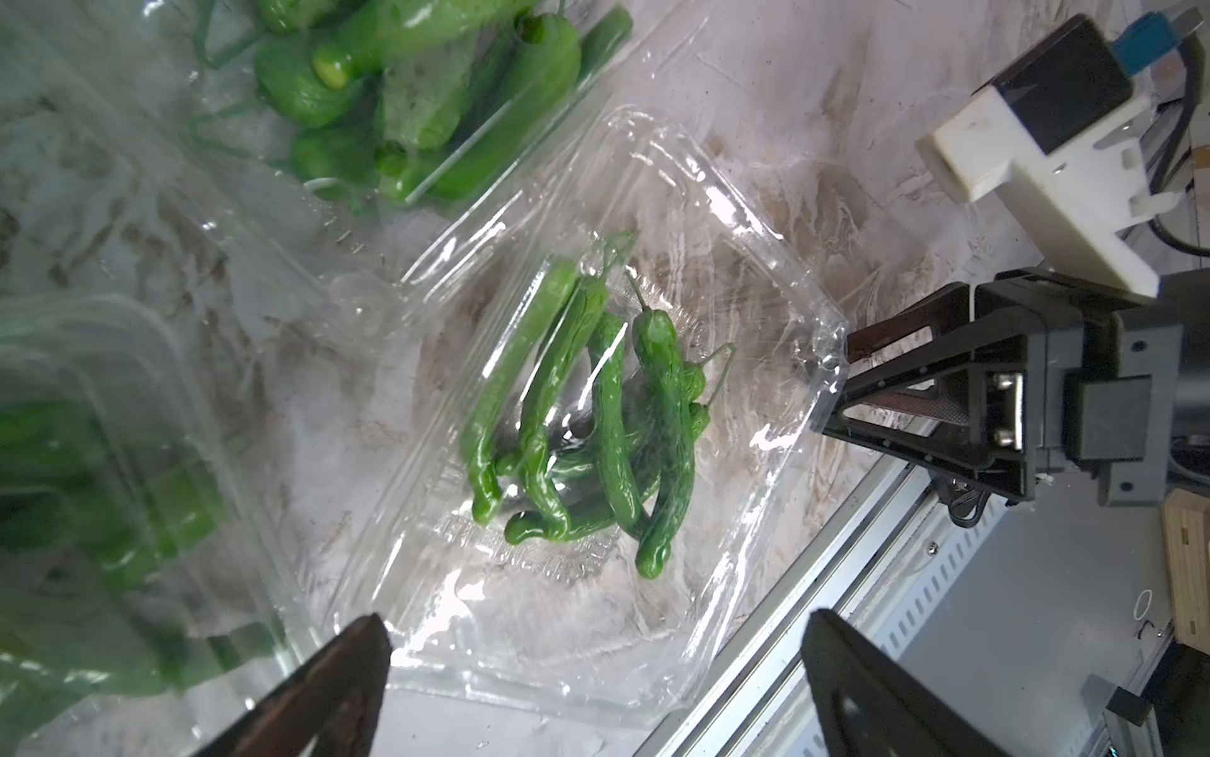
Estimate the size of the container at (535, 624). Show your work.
Actual size: about 26.9 cm
Edges: (519, 707), (697, 146)
Apparent size = sqrt((697 - 519)^2 + (707 - 146)^2) = 589 px
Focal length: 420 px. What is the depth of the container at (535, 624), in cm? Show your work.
Distance from the camera = focal length * actual size / apparent size = 420 * 26.9 / 589 = 19.2 cm
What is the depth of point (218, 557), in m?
0.154
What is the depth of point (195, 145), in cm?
13.8
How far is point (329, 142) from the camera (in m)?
0.128
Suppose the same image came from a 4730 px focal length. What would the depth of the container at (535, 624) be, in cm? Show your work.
Distance from the camera = focal length * actual size / apparent size = 4730 * 26.9 / 589 = 216.0 cm
